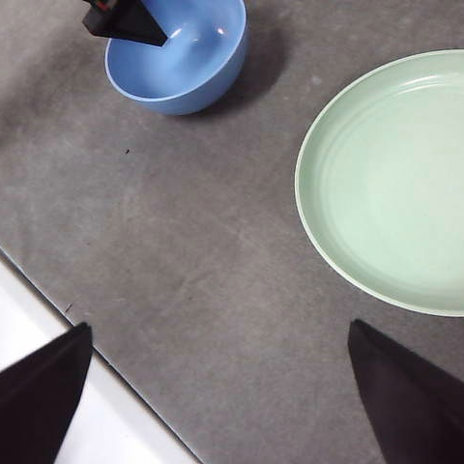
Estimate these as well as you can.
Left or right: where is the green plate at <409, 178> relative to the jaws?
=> right
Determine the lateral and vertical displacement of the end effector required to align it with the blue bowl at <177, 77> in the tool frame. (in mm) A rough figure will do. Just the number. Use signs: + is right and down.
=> (-43, -57)
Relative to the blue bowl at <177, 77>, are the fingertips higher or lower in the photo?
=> lower
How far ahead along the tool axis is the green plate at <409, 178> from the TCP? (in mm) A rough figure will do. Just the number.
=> 213
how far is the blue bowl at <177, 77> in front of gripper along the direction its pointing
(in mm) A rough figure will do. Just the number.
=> 360
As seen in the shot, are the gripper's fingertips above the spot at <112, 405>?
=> yes
